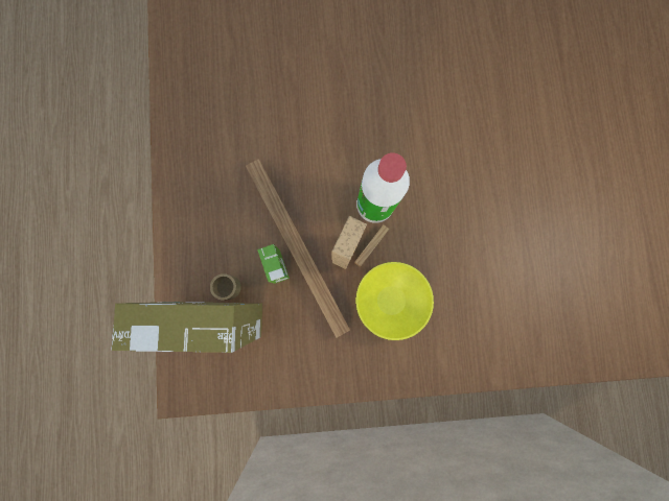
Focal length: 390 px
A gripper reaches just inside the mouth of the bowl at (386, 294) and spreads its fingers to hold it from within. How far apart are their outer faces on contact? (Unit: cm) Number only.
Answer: 11
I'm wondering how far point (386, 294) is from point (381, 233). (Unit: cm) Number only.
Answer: 9
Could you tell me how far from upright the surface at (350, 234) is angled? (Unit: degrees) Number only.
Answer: 90
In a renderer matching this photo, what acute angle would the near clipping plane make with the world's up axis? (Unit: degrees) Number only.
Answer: 83
